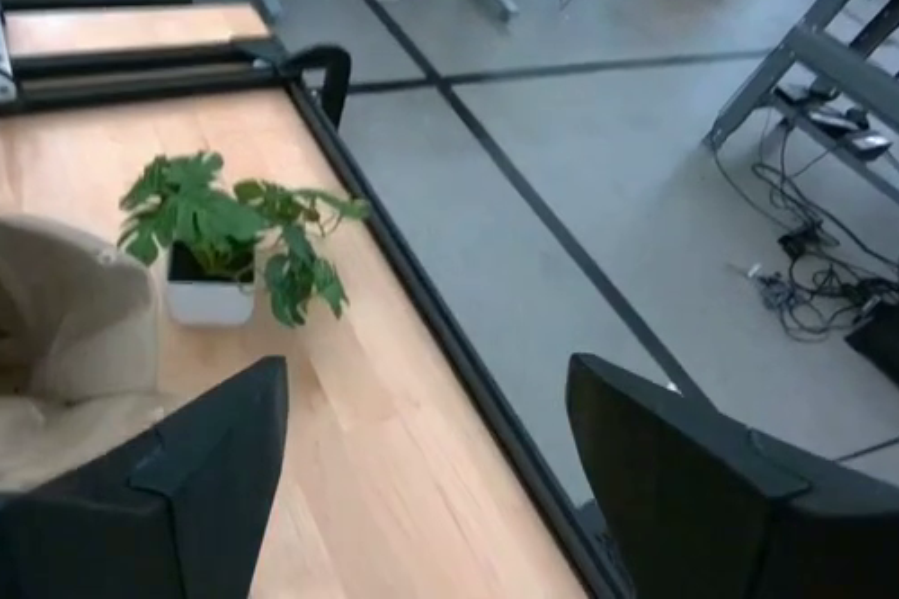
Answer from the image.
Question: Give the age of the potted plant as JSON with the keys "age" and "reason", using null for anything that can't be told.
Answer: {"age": null, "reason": "The photo can't show how old the plant is."}

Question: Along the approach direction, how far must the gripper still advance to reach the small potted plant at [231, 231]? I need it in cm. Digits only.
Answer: 27.1

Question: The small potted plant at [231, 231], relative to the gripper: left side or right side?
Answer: left

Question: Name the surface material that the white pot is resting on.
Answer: Light wood

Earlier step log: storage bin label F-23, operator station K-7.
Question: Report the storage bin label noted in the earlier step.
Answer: F-23

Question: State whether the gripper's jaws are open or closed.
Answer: Open

